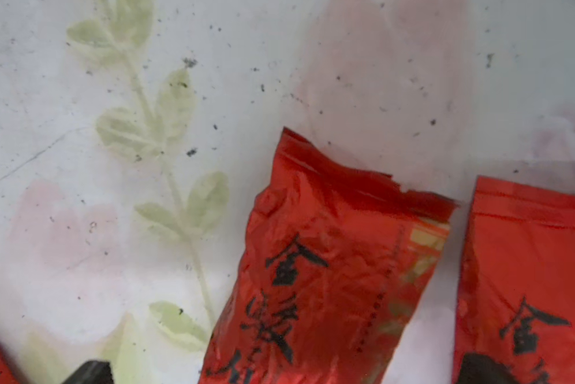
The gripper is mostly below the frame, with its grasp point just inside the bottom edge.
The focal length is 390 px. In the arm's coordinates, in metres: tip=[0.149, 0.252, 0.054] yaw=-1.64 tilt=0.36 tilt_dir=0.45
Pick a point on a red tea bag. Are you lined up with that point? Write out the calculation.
Red tea bag: at (315, 298)
Going straight down, the gripper lands at: (294, 337)
Error right in the picture ≈ 0.005 m
Error up in the picture ≈ 0.010 m
Picture right, in the arm's axes = (cos(yaw), sin(yaw)) = (cos(-1.64), sin(-1.64)) = (-0.069, -0.998)
Picture up, in the arm's axes = (-sin(yaw), cos(yaw)) = (0.998, -0.069)
Move = error right × picture right + error up × picture up = 0.005 × (-0.069, -0.998) + 0.010 × (0.998, -0.069) = (0.010, -0.006) m
Goal = tip + move = (0.149, 0.252) + (0.010, -0.006) = (0.159, 0.246) m
Distance to move = √(0.010² + (-0.006)²) = 0.012 m
Lined up (within 0.02 m)? 0.012 < 0.02, so yes
